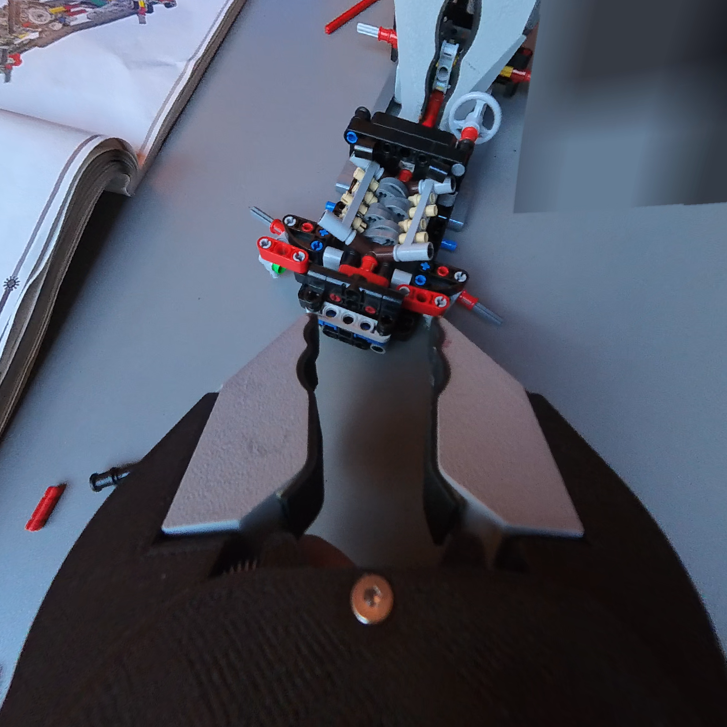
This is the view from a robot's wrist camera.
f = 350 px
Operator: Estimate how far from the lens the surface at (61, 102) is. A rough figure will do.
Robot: About 20 cm from the camera.
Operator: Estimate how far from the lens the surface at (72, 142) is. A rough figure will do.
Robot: About 16 cm from the camera.
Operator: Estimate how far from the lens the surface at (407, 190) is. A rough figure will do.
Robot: About 16 cm from the camera.
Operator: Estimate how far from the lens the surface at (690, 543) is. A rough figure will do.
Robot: About 15 cm from the camera.
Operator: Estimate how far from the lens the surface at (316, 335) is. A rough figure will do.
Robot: About 12 cm from the camera.
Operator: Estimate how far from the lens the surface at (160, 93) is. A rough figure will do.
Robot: About 21 cm from the camera.
